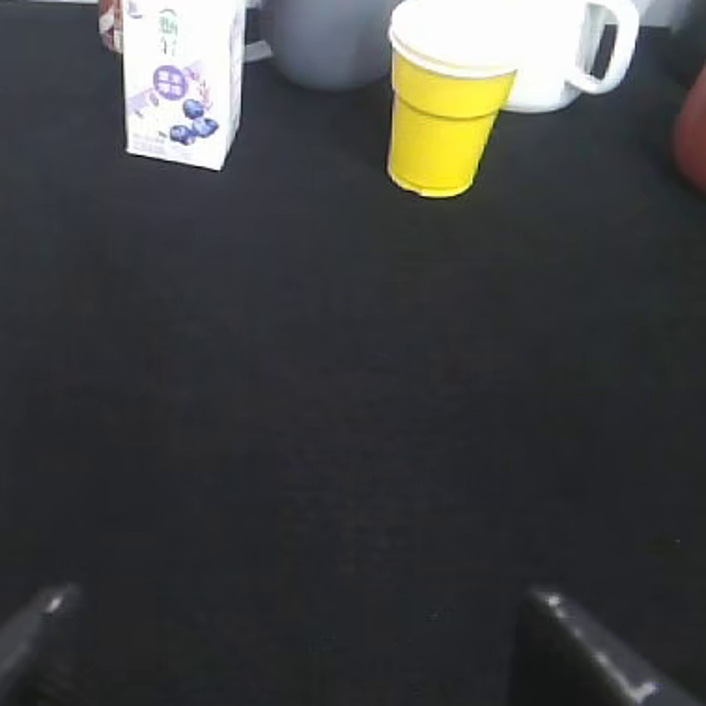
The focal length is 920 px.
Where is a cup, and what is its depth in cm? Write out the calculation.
Location: (439, 120)
Edges: (395, 96), (507, 96)
Apparent size = 507 − 395 = 112 px
Physical size ≈ 5.6 cm
Distance = focal length × physical size / apparent size = 920 × 5.6 / 112 = 46.0 cm
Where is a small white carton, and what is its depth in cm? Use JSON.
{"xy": [183, 40], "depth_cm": 46.2}
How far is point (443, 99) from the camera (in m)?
0.459
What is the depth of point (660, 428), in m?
0.393
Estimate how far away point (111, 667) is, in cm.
30.6
